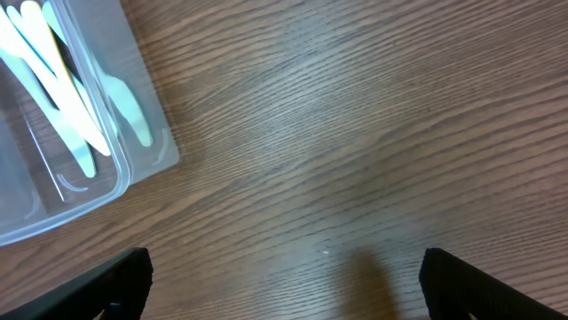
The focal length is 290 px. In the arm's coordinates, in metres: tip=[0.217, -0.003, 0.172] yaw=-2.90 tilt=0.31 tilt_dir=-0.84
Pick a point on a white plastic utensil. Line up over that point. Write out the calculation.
White plastic utensil: at (115, 87)
Where the gripper would land: (311, 166)
Error right in the picture: about -0.203 m
Error up in the picture: about 0.076 m
Picture right, in the arm's axes = (cos(yaw), sin(yaw)) = (cos(-2.90), sin(-2.90)) = (-0.971, -0.239)
Picture up, in the arm's axes = (-sin(yaw), cos(yaw)) = (0.239, -0.971)
Move = error right * picture right + error up * picture up = -0.203 * (-0.971, -0.239) + 0.076 * (0.239, -0.971) = (0.215, -0.025) m
Goal = tip + move = (0.217, -0.003) + (0.215, -0.025) = (0.432, -0.028) m
Distance to move = sqrt(0.215^2 + (-0.025)^2) = 0.216 m
Lined up before moving (within 0.02 m)? 0.216 >= 0.02, so no
